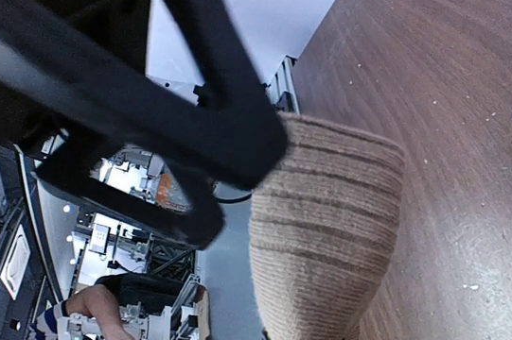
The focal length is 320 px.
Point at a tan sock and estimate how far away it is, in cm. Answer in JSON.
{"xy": [326, 207], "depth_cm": 7.4}
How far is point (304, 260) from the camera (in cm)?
7.1
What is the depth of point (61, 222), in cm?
303.2
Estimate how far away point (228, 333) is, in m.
0.477
